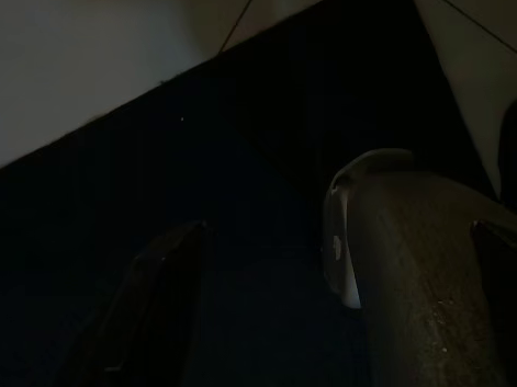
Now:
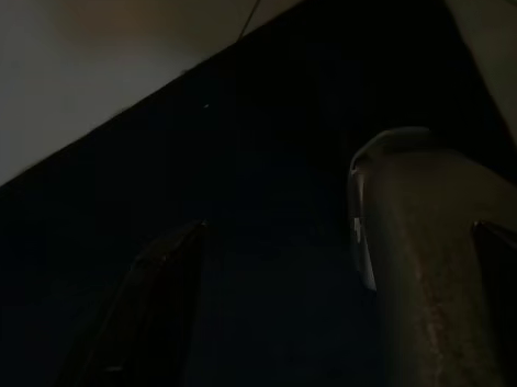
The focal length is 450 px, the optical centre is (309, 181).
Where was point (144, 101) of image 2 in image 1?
[119, 109]
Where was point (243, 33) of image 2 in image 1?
[223, 48]
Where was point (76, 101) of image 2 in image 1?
[49, 104]
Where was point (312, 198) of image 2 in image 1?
[283, 216]
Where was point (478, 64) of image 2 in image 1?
[455, 95]
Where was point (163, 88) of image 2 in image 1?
[139, 97]
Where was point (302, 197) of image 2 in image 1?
[273, 214]
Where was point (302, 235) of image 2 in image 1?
[271, 251]
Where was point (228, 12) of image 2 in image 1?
[210, 26]
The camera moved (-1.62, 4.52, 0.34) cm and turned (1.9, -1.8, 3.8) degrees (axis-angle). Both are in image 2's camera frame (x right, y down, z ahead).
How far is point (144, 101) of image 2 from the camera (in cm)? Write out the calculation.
Match in image 1: (119, 109)
Lens distortion: small
Without the rotation = (119, 109) rotated by (-1.9, 1.8, -3.8) degrees = (132, 137)
Parallax in y = 137 - 101 = 36 px
Pixels from centre = 137 - 181 = -44 px
Depth = (focal length · move down - pixels from centre · move ahead) / parallax = (450 · 4.52 - (-44) · 0.34) / 36 = (2034 - (-14.96)) / 36 = 2048.96 / 36 = 56.9 cm
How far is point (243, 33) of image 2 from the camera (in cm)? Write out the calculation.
Match in image 1: (223, 48)
Lens distortion: small
Without the rotation = (223, 48) rotated by (-1.9, 1.8, -3.8) degrees = (230, 70)
Parallax in y = 70 - 33 = 37 px
Pixels from centre = 70 - 181 = -111 px
Depth = (focal length · move down - pixels from centre · move ahead) / parallax = (450 · 4.52 - (-111) · 0.34) / 37 = (2034 - (-37.74)) / 37 = 2071.74 / 37 = 56.0 cm
